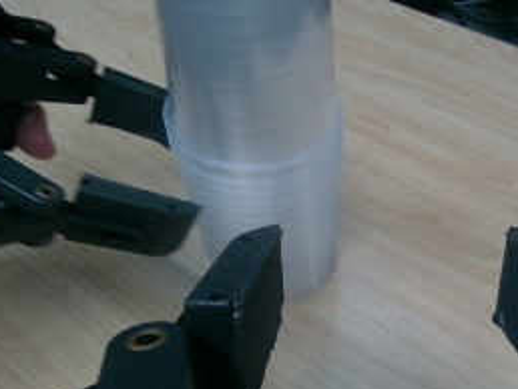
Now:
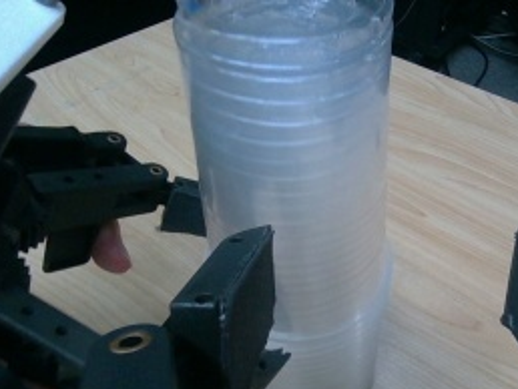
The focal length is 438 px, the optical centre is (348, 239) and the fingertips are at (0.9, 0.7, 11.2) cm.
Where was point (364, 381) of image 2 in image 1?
[327, 253]
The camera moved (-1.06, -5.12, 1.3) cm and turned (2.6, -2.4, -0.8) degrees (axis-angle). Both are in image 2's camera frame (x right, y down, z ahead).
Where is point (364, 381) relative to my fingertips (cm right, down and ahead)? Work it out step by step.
In image 1: (327, 253)
Lens distortion: small
Without the rotation = (327, 253) rotated by (-2.6, 2.4, 0.8) degrees = (345, 273)
Disparity in y = 273 − 381 = -108 px
Pixels from centre = 273 − 239 = 34 px
Depth = (focal length × move down − pixels from centre × move ahead) ÷ disparity = (438 × (-5.12) − 34 × 1.3) ÷ (-108) = (-2242.56 − 44.2) ÷ (-108) = -2286.76 ÷ (-108) = 21.2 cm
Right of the camera = (x − centre x) × depth ÷ focal length = (364 − 348) × 21.2 ÷ 438 = 0.8 cm
Down from the camera = (y − centre y) × depth ÷ focal length = (381 − 239) × 21.2 ÷ 438 = 6.9 cm
Offset = (right, down, depth) − fingertips = (0.8, 6.9, 21.2) − (0.9, 0.7, 11.2) = (-0.1, 6.2, 10.0) cm
If I closed now, would that point be between the fingertips? no
